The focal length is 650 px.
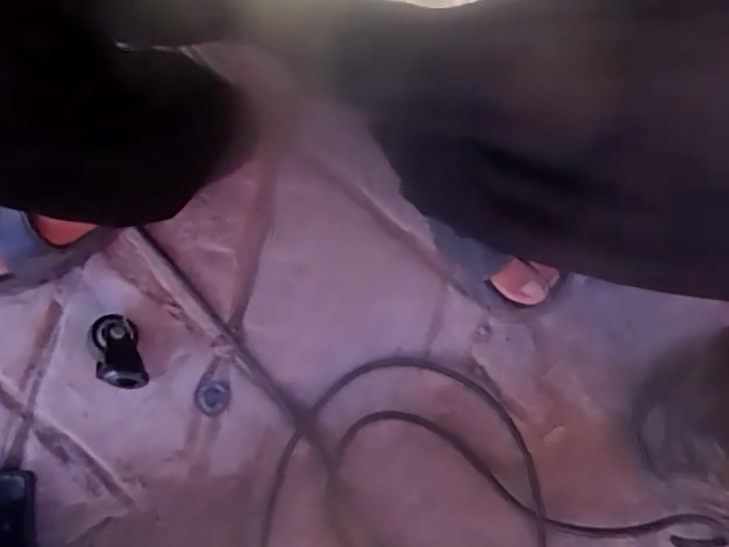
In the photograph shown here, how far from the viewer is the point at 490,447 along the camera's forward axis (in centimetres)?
54.3

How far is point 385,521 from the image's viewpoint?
1.717ft

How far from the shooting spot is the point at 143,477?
535 mm

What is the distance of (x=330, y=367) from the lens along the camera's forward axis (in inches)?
22.56

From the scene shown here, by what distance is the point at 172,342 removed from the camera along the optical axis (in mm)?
569

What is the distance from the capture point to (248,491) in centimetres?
52.9

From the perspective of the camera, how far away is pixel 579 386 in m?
0.57

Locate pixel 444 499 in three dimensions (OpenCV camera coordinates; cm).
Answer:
(6.5, 18.2, 52.7)

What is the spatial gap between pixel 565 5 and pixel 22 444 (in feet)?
1.70

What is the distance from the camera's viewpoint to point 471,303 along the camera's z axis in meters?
0.59

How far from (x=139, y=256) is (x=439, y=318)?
27.4 cm

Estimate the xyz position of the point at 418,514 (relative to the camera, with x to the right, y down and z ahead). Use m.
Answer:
(0.043, 0.193, 0.523)

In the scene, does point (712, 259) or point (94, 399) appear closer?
point (712, 259)

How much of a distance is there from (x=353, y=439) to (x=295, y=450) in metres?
0.05

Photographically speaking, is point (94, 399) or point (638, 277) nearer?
point (638, 277)

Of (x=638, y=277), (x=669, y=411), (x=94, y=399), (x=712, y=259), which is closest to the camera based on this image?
(x=712, y=259)

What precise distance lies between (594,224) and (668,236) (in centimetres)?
4.1

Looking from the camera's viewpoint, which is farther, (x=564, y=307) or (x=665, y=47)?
(x=564, y=307)

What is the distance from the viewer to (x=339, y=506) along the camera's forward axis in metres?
0.53

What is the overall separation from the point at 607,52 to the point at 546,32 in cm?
3.8

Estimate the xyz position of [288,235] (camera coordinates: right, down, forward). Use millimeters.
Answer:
(-71, -35, 603)

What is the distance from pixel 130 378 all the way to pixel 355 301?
202 mm

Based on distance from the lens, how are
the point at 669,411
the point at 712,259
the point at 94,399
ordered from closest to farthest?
1. the point at 712,259
2. the point at 669,411
3. the point at 94,399
